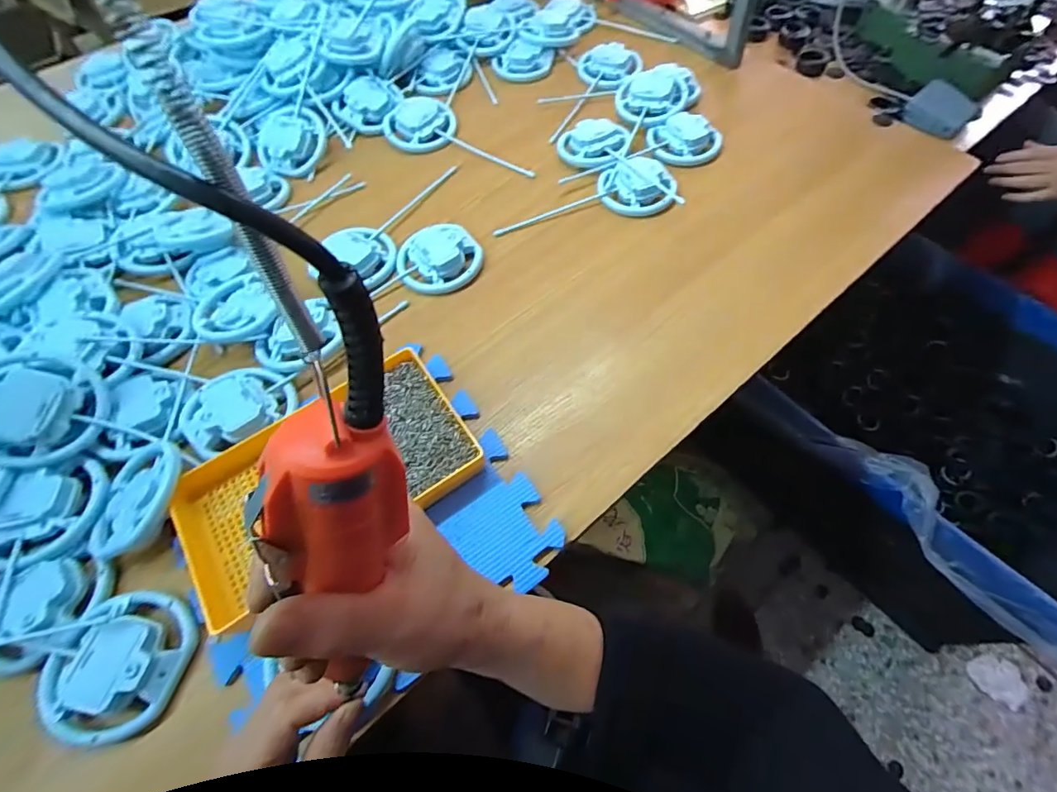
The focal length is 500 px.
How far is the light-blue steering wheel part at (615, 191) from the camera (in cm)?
66.1
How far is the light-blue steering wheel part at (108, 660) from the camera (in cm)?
40.1
